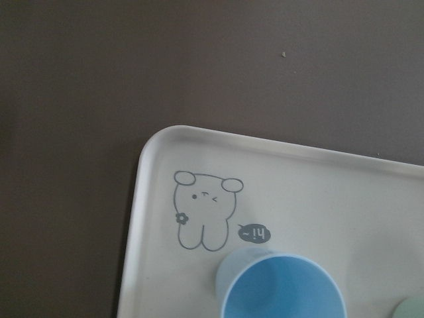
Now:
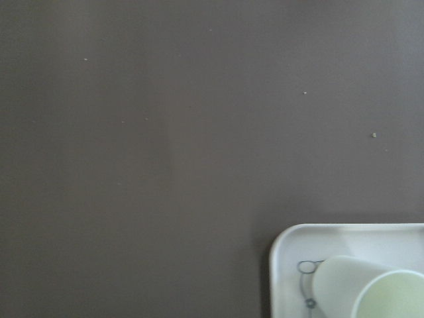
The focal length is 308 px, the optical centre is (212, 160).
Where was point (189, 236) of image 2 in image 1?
[61, 123]
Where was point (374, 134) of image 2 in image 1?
[284, 54]
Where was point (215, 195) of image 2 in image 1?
[99, 86]
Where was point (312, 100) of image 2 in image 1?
[221, 9]
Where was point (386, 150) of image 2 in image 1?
[295, 73]
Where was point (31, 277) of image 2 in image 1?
out of view
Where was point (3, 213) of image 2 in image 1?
out of view
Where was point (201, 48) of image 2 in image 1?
out of view
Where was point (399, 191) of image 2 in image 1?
[303, 117]
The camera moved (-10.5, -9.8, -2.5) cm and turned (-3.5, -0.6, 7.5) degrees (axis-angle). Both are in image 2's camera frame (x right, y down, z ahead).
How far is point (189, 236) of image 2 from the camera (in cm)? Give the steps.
Match in image 1: (61, 123)
Lens distortion: small
With the camera's turn undone = (61, 123) rotated by (3.5, 0.6, -7.5) degrees = (59, 124)
Disparity in x = 59 - 189 = -130 px
Pixels from centre = 59 - 212 = -153 px
Depth = (focal length × move right - pixels from centre × move ahead) / disparity = (308 × (-10.5) - (-153) × (-2.5)) / (-130) = (-3234 - 382.5) / (-130) = -3616.5 / (-130) = 27.8 cm
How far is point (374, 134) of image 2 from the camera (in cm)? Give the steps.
Match in image 1: (284, 54)
Lens distortion: small
With the camera's turn undone = (284, 54) rotated by (3.5, 0.6, -7.5) degrees = (273, 23)
Disparity in y = 23 - 134 = -111 px
Pixels from centre = 23 - 160 = -137 px
Depth = (focal length × move down - pixels from centre × move ahead) / disparity = (308 × (-9.8) - (-137) × (-2.5)) / (-111) = (-3018.4 - 342.5) / (-111) = -3360.9 / (-111) = 30.3 cm
